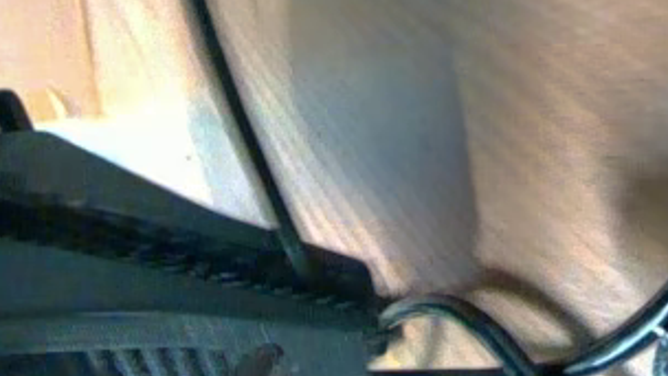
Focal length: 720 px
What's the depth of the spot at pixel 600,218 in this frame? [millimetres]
96 mm.
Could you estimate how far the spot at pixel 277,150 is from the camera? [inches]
9.3 in.
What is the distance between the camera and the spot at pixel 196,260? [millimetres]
138 mm.
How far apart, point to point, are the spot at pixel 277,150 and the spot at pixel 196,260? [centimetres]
10.2 cm.
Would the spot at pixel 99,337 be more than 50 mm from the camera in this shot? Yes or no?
Yes.
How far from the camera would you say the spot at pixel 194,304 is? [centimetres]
12.9 cm.
